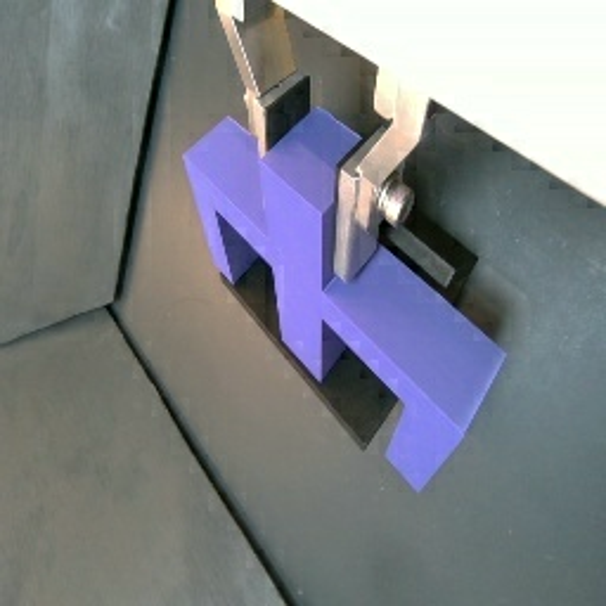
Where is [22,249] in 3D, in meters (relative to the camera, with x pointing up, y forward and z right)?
(0.038, 0.348, -0.261)

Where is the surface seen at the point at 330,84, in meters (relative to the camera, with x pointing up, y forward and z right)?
(0.097, 0.217, 0.020)

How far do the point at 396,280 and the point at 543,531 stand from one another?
0.124 metres

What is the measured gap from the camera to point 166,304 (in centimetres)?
33.7

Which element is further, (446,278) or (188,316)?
(188,316)

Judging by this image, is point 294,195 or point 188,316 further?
point 188,316

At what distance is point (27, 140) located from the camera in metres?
0.310

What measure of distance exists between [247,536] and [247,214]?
0.746 ft

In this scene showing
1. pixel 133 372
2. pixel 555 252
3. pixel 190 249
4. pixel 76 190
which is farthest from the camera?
pixel 133 372

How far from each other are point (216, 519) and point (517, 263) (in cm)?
26.3

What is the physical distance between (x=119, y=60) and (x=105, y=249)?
0.131 metres

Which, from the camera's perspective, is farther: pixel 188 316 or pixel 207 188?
pixel 188 316

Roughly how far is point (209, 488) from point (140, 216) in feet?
0.644

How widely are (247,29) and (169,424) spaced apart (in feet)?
0.945

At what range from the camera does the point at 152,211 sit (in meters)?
0.333

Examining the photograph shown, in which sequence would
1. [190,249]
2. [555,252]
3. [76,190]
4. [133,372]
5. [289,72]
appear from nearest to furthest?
1. [289,72]
2. [555,252]
3. [190,249]
4. [76,190]
5. [133,372]

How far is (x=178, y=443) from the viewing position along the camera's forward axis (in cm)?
33.3

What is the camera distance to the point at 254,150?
0.183 metres

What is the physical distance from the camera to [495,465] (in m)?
0.187

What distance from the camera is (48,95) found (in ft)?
0.977

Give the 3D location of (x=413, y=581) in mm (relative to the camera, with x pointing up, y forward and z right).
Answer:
(-127, 222, 71)

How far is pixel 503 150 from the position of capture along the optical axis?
0.170m

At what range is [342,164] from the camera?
0.121 metres
